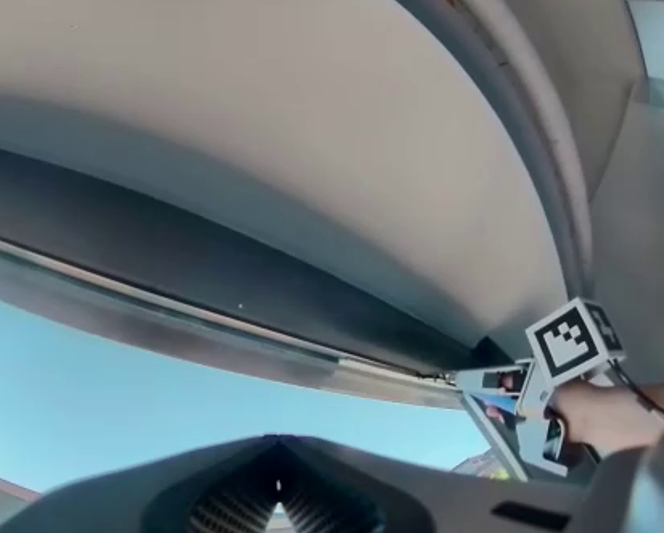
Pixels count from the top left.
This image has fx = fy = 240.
The photo places the spot at pixel (412, 319) at a depth of 40 centimetres.
The photo places the spot at pixel (386, 279) at a depth of 34 centimetres.
The photo places the spot at pixel (113, 295) at a depth of 17 centimetres.
The photo places the spot at pixel (74, 229) at a depth of 15 centimetres.
The photo places the spot at pixel (452, 348) at a depth of 47 centimetres.
The photo places the spot at pixel (442, 261) at a depth of 36 centimetres.
As the crow flies, the spot at pixel (412, 319) to the spot at pixel (442, 261) is 11 centimetres.
The actual distance between the spot at pixel (386, 279) and the spot at pixel (452, 348) is close to 26 centimetres.
